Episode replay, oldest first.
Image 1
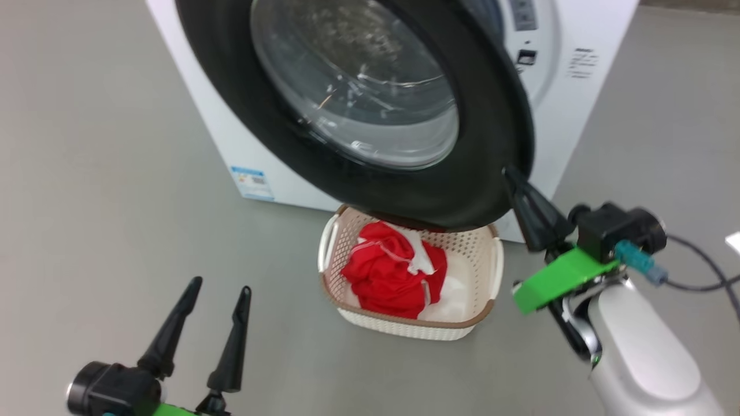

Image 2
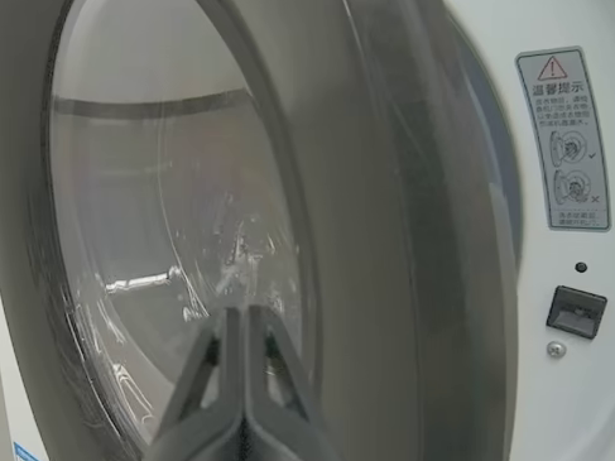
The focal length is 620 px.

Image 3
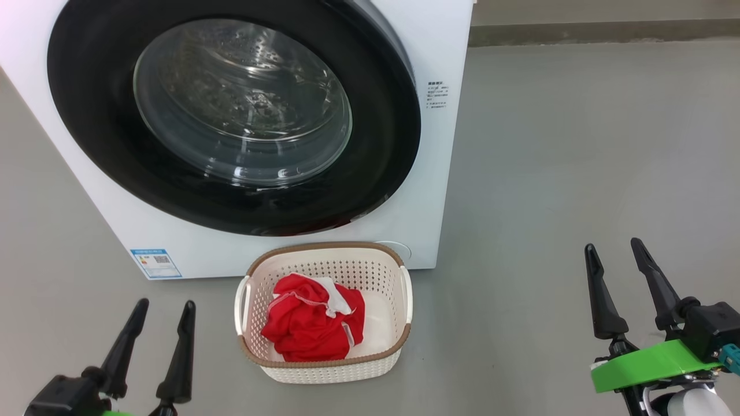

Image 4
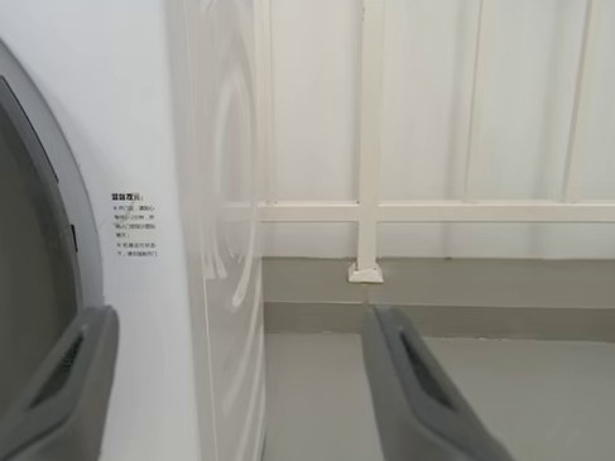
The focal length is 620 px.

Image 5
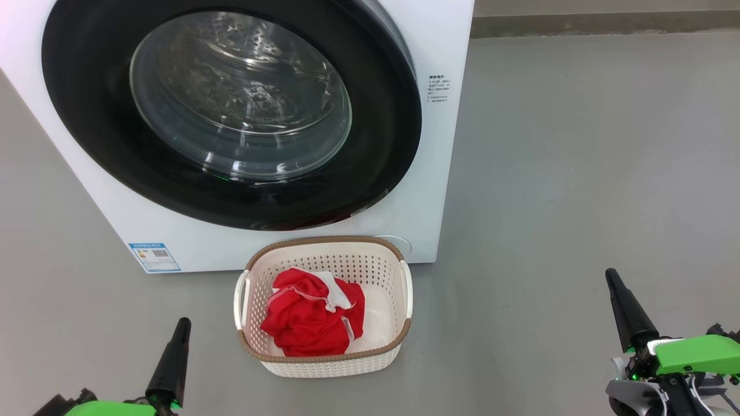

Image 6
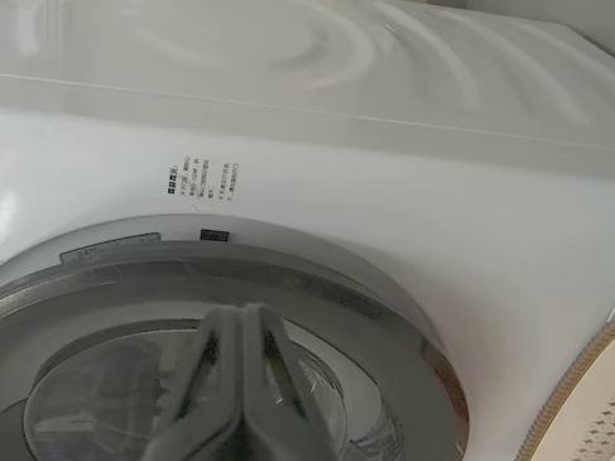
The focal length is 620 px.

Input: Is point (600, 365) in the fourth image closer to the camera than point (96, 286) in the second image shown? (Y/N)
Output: N.
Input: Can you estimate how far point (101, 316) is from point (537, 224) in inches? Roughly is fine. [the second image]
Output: 12
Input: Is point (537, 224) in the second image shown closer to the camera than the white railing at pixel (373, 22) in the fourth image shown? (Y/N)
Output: Y.
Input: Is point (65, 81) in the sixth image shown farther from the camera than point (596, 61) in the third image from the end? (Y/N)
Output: N.
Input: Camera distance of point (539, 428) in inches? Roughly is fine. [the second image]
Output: 13
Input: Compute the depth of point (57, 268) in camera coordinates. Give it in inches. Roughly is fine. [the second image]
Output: 18
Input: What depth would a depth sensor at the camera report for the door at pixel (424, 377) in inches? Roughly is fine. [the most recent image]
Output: 19
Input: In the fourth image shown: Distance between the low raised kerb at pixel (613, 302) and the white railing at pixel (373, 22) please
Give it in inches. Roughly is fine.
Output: 28
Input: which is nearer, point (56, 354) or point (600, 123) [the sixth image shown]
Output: point (56, 354)
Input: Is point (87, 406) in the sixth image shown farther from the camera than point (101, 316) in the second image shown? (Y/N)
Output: Y.
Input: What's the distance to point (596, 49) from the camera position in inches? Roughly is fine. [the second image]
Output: 11
